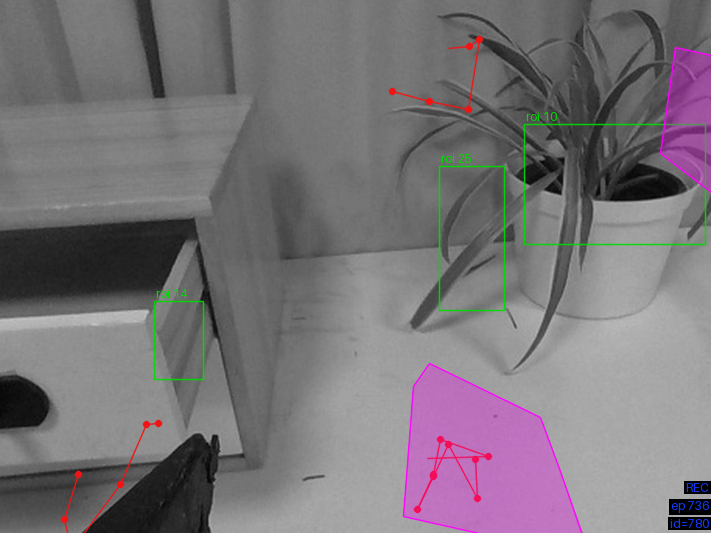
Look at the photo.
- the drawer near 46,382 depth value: 26.9 cm.
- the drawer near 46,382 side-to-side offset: 15.9 cm to the left.
